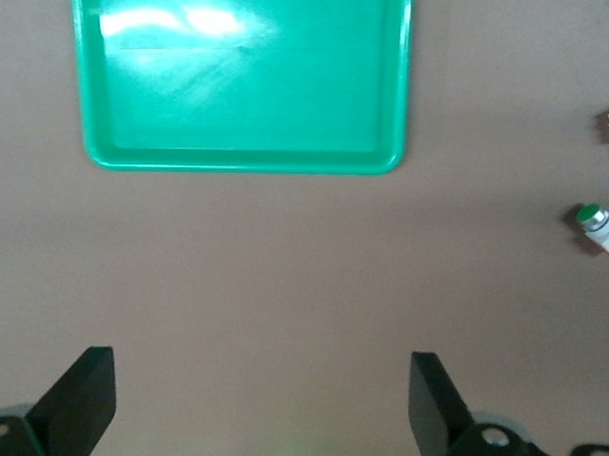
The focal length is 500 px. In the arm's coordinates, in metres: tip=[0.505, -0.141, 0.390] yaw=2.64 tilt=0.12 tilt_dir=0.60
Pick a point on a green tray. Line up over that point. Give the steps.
Green tray: at (245, 42)
Where the gripper would land: (304, 176)
Error right in the image ≈ -0.060 m
Error up in the image ≈ 0.144 m
Image right, in the arm's axes = (cos(yaw), sin(yaw)) = (cos(2.64), sin(2.64)) = (-0.877, 0.481)
Image up, in the arm's axes = (-sin(yaw), cos(yaw)) = (-0.481, -0.877)
Move = error right * image right + error up * image up = -0.060 * (-0.877, 0.481) + 0.144 * (-0.481, -0.877) = (-0.017, -0.155) m
Target = tip + move = (0.505, -0.141) + (-0.017, -0.155) = (0.488, -0.296) m
Distance to move = sqrt((-0.017)^2 + (-0.155)^2) = 0.156 m
Lined up before the move (within 0.02 m)? 0.156 >= 0.02, so no
